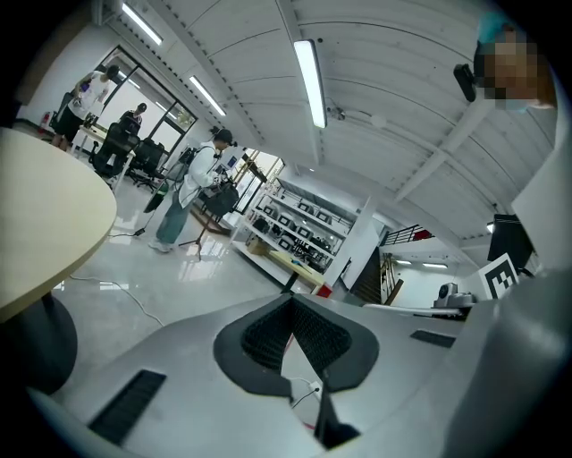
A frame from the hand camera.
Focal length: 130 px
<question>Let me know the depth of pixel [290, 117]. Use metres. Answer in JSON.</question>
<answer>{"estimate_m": 2.159}</answer>
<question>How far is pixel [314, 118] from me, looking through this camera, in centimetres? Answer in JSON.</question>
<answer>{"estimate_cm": 155.7}</answer>
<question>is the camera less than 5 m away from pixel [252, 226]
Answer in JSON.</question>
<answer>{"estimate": true}</answer>
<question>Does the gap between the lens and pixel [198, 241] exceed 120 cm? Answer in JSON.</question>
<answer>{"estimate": true}</answer>
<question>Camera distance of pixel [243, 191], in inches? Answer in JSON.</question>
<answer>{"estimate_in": 264.9}</answer>
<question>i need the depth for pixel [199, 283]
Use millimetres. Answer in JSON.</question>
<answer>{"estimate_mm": 1274}</answer>
